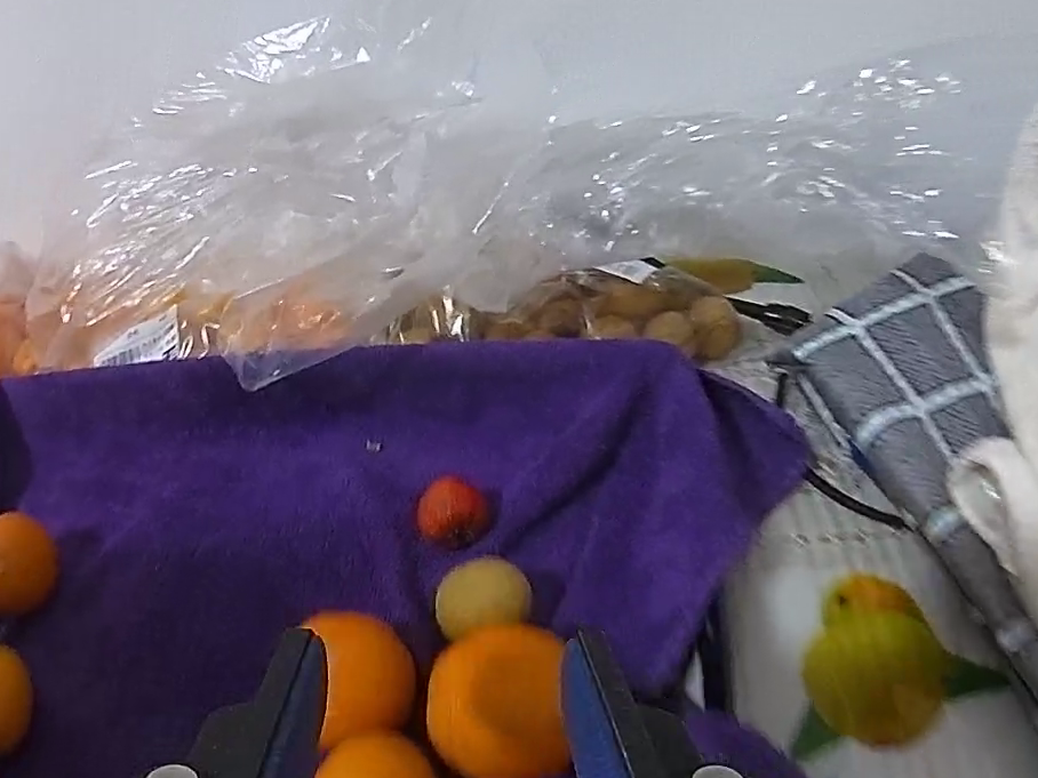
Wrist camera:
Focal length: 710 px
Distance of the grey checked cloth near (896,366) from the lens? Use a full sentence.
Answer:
From where the picture was taken, the grey checked cloth near (896,366) is about 0.215 m away.
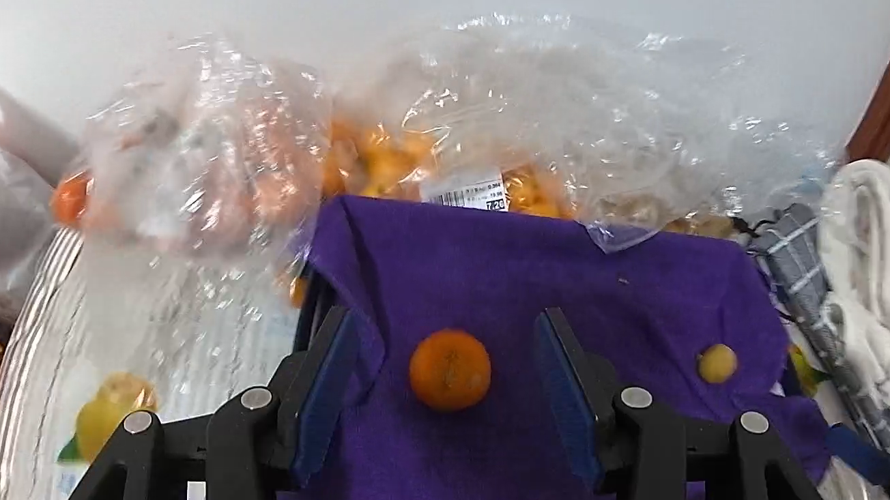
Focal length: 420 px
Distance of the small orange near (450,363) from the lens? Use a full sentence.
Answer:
From where the picture was taken, the small orange near (450,363) is about 0.190 m away.
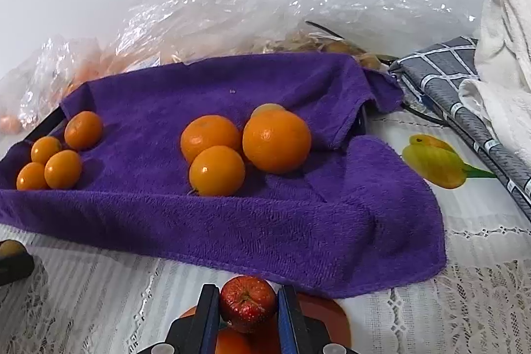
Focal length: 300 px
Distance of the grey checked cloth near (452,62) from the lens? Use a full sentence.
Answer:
From where the picture was taken, the grey checked cloth near (452,62) is about 0.207 m away.
